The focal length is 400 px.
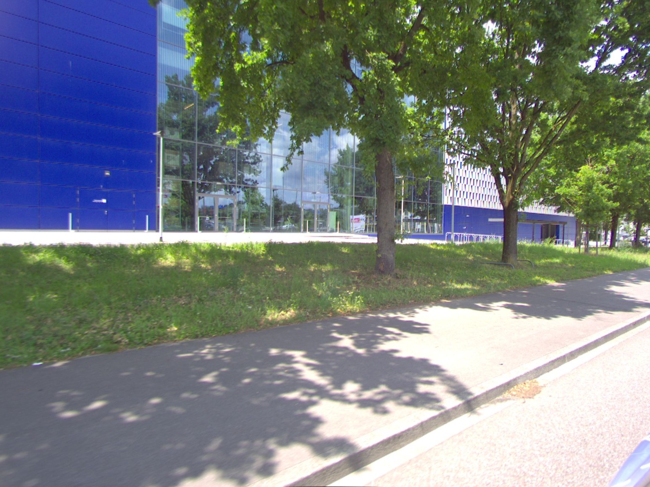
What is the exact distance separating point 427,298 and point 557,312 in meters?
2.37

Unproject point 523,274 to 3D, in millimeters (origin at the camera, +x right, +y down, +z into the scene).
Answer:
(6487, 963, 13029)

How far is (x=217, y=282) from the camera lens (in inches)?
324

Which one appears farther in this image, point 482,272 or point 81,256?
point 482,272

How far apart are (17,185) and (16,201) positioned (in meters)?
0.72

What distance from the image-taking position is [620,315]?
24.1 ft

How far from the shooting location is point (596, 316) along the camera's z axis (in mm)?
7224

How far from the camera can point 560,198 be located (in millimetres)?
37115

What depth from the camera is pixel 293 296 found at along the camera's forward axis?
25.2 feet

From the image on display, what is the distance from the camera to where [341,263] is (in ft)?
41.6

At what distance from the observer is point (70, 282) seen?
7.45m

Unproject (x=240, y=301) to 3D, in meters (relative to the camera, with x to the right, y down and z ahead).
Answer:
(-1.36, 0.90, 6.58)

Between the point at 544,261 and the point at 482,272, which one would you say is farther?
the point at 544,261

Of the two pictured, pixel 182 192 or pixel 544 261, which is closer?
pixel 544 261

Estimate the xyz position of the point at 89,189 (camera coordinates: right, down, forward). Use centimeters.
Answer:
(-1180, -262, 2051)

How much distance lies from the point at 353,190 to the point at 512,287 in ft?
75.6

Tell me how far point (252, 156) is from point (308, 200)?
14.9 metres

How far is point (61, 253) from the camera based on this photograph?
9.36 metres

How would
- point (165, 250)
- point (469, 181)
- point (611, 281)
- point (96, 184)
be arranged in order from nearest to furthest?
point (165, 250) → point (611, 281) → point (96, 184) → point (469, 181)

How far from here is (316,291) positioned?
812 centimetres

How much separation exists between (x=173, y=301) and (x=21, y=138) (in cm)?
1740

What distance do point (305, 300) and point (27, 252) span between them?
6.57 m

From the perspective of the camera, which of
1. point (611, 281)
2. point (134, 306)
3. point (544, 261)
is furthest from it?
point (544, 261)
